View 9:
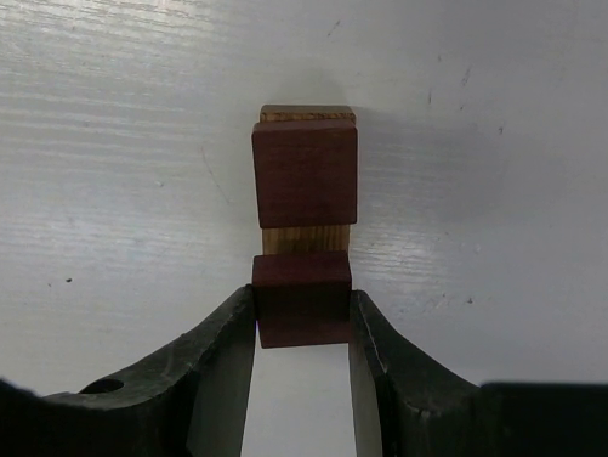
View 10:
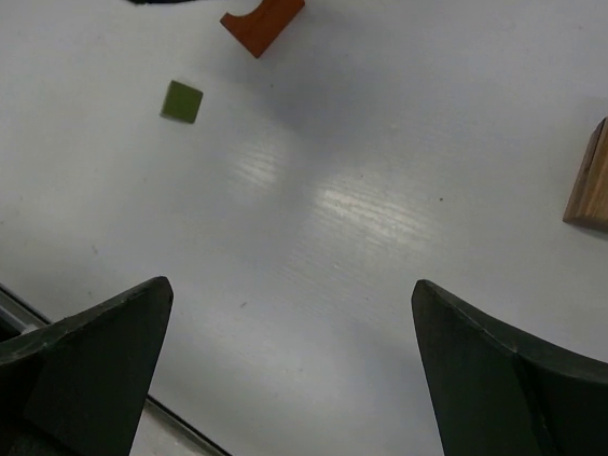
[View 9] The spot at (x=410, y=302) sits 7.6 inches from the camera.
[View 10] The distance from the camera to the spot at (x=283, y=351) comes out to 12.6 inches.
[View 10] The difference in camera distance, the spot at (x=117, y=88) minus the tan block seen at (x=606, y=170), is 7.2 inches.
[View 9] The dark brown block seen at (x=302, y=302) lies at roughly 5.7 inches from the camera.
